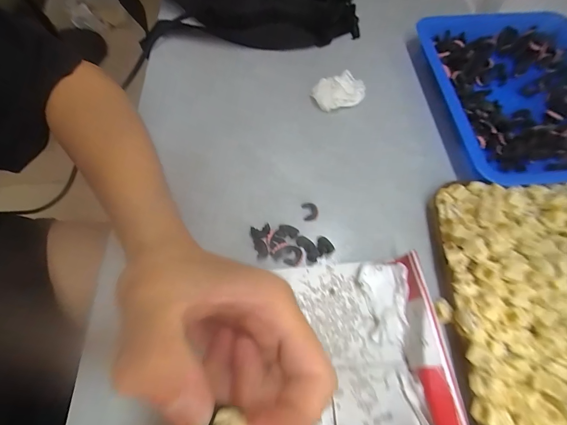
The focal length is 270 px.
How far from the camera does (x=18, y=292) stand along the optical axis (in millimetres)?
446

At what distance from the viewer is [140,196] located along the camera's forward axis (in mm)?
173

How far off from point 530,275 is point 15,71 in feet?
1.827

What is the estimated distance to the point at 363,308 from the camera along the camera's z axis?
20.1 centimetres

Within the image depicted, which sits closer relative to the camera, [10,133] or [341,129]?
[341,129]

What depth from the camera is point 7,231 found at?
0.445 meters

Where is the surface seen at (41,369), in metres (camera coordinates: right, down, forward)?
(-0.375, 0.243, 0.424)

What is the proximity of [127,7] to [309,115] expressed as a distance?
0.322m

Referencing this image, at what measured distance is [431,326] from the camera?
0.171 metres

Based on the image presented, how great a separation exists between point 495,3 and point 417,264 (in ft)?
1.254

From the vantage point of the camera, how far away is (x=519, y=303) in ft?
0.599

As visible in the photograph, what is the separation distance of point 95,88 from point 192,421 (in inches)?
9.75

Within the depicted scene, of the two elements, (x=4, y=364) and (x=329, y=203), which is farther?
(x=4, y=364)

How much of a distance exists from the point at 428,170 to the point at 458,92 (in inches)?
3.26

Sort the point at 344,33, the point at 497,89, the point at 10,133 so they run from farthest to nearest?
the point at 10,133 → the point at 344,33 → the point at 497,89

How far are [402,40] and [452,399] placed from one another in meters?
0.352

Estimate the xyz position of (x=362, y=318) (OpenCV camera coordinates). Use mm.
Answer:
(57, 76, 198)

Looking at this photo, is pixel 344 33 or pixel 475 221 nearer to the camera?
pixel 475 221

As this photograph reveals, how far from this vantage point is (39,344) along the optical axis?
43.8 cm

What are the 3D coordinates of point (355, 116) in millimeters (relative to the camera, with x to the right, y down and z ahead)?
(73, -97, 277)

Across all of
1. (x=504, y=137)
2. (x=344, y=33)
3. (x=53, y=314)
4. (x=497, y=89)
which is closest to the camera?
(x=504, y=137)

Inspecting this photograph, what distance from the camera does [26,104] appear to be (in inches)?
14.20

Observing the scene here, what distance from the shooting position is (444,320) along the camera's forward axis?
7.52 inches
